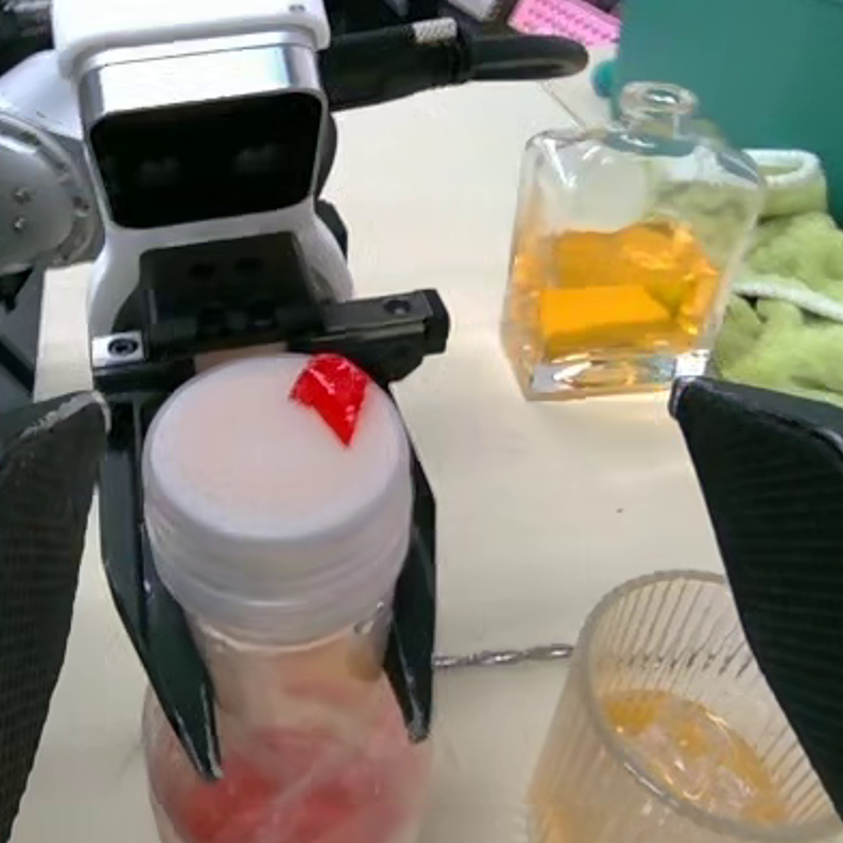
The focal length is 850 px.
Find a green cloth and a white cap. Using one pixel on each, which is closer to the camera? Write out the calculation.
Green cloth: pixel (822, 324), depth: about 40.2 cm
White cap: pixel (279, 524), depth: about 10.7 cm
Comparison: 10.7 < 40.2
Closer: white cap
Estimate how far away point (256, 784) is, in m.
0.146
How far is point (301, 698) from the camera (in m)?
0.132
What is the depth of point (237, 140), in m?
0.151
